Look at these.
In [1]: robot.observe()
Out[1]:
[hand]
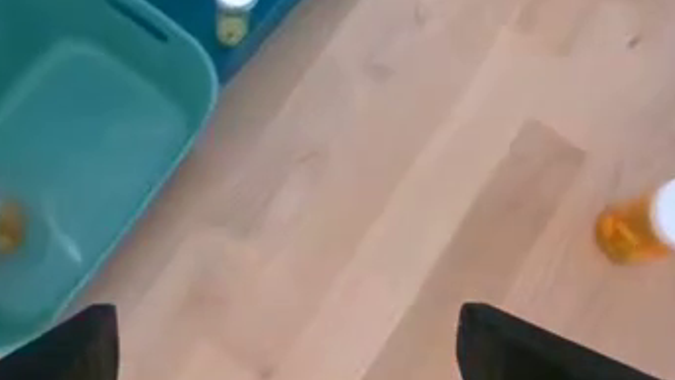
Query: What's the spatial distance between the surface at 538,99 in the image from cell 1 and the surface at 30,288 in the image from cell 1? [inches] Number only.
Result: 14.1
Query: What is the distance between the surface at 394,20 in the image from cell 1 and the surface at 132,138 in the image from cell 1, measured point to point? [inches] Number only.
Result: 7.8
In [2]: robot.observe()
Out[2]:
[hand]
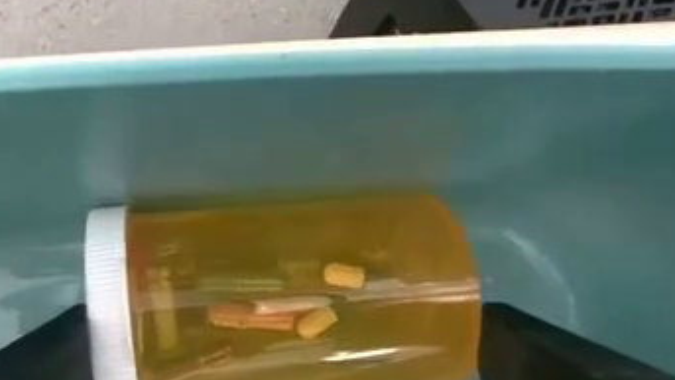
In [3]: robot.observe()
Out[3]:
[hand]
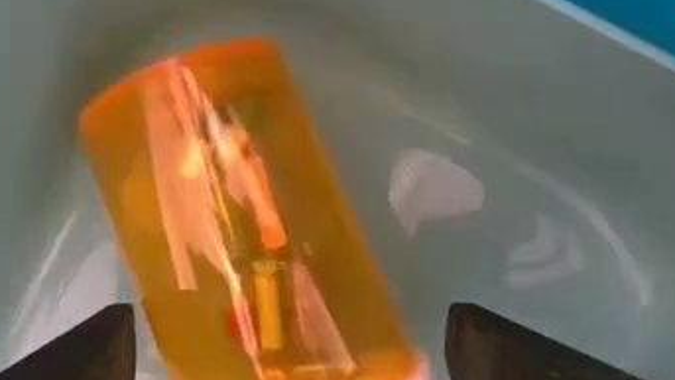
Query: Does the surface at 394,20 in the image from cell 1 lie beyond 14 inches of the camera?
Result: Yes
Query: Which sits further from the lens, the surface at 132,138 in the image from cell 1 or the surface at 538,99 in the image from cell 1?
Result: surface at 538,99 in the image from cell 1
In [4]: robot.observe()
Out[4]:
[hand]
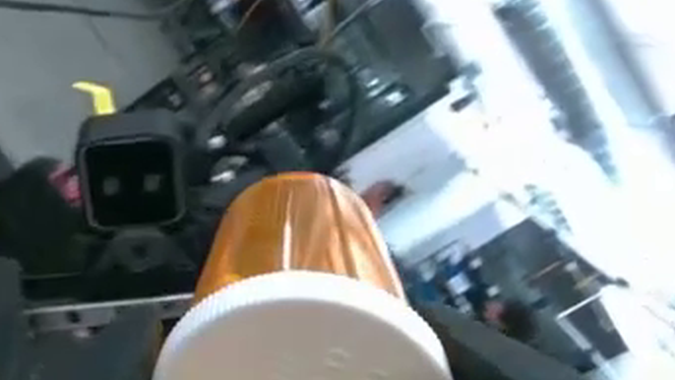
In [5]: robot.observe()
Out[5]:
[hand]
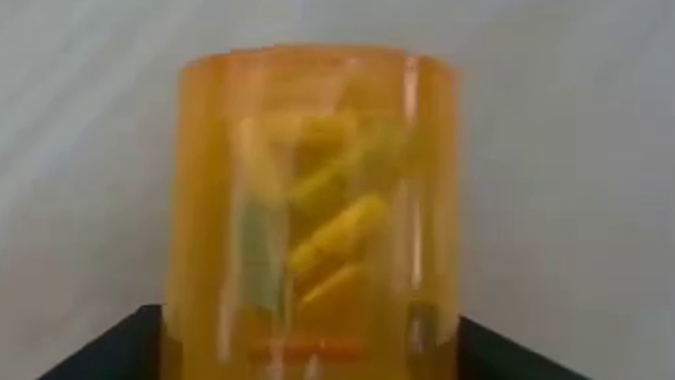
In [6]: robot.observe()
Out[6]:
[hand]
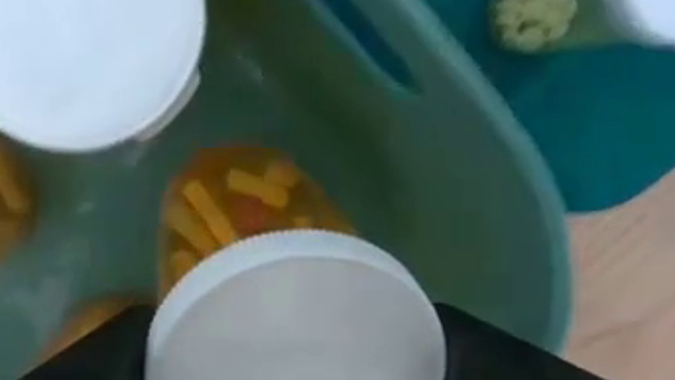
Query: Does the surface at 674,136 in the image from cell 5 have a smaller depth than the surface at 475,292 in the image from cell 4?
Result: Yes
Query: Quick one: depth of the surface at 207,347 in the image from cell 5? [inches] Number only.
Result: 3.2
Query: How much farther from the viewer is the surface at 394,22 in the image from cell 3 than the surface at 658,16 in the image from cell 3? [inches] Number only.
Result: 1.2
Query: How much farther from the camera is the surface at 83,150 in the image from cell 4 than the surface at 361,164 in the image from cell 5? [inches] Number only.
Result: 7.2
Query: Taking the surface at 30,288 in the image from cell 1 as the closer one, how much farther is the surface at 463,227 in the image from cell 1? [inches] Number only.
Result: 2.7
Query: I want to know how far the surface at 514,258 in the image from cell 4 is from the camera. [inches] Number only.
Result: 205.3
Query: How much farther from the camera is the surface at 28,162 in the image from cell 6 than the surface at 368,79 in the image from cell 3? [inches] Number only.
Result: 1.4
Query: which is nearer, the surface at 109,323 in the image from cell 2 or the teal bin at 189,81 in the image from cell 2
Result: teal bin at 189,81 in the image from cell 2
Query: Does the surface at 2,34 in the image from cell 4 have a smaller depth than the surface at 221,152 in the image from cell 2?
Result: No
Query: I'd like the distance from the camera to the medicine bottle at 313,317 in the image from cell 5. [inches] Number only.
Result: 3.2
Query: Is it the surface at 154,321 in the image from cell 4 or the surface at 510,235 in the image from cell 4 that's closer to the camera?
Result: surface at 154,321 in the image from cell 4
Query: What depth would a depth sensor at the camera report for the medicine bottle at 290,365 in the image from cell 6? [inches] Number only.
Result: 3.5
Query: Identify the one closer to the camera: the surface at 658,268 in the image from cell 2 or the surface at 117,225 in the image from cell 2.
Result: surface at 117,225 in the image from cell 2
